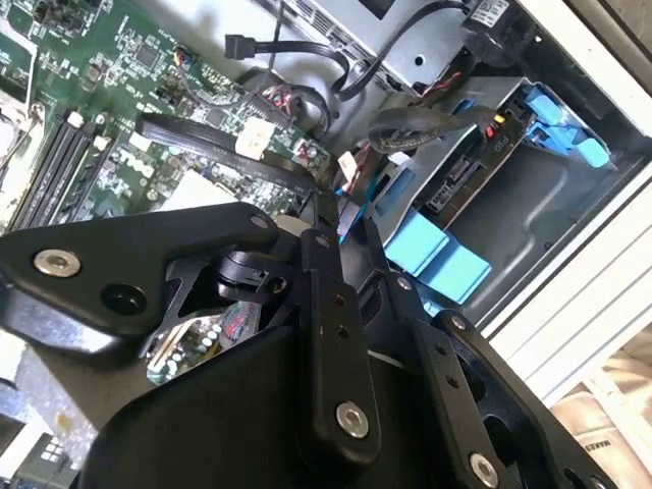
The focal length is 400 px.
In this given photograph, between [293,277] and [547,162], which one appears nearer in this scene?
[293,277]

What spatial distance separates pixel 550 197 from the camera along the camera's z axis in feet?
0.725

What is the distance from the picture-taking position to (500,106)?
0.588 feet

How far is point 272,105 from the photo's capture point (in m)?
0.287

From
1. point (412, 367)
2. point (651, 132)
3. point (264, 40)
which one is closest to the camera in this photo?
point (412, 367)

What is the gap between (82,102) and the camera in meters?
0.280

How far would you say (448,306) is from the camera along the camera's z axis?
0.688ft

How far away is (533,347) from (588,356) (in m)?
0.069

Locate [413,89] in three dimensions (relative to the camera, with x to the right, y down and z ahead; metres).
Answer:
(0.049, -0.086, 0.224)

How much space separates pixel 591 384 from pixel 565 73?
0.564 m

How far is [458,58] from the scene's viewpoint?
0.712 ft

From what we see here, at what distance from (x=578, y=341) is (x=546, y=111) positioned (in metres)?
0.350

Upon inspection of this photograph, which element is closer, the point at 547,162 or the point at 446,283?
the point at 446,283

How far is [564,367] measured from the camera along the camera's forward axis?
1.446ft

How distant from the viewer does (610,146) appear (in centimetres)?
18.4

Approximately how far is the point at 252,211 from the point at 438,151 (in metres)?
0.123

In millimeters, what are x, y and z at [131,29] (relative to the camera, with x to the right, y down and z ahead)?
(-129, -144, 267)
